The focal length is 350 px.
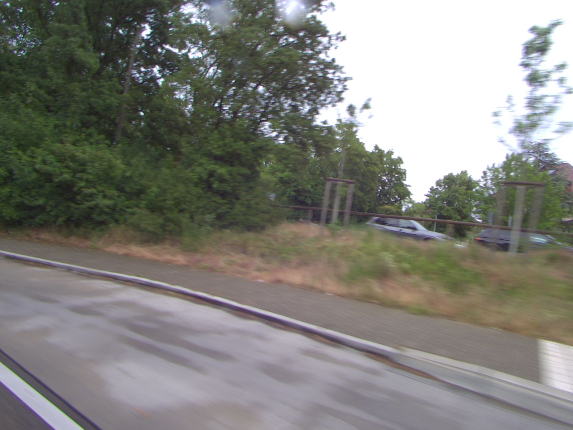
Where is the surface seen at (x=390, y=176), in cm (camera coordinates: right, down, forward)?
(1328, -474, 4421)

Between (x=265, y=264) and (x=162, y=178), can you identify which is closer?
(x=265, y=264)

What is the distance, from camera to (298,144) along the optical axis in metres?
14.4

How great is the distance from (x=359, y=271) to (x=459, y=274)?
2306mm

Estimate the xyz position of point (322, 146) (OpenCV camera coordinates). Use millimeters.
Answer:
(1301, -2346, 12602)

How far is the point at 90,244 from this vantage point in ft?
33.8

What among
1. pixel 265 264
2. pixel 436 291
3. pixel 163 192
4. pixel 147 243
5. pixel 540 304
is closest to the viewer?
pixel 540 304

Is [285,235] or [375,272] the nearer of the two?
[375,272]

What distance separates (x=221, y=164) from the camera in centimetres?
1269

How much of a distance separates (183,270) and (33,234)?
18.1ft

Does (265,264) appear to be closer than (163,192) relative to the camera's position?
Yes

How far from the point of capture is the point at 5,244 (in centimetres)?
901

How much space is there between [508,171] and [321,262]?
28.0 m

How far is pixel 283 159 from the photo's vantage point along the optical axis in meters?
11.9

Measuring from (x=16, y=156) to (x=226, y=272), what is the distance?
7.49 meters

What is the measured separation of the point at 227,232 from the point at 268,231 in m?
1.32

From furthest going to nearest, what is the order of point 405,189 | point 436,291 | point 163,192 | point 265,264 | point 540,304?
point 405,189
point 163,192
point 265,264
point 436,291
point 540,304

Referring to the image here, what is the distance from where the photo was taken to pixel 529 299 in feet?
22.2

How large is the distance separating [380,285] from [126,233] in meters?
7.54

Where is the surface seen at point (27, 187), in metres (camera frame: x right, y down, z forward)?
(-7.29, -0.74, 10.55)

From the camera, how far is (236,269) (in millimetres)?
8952

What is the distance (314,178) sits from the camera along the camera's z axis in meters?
35.2

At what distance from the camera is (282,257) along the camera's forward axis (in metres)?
9.91
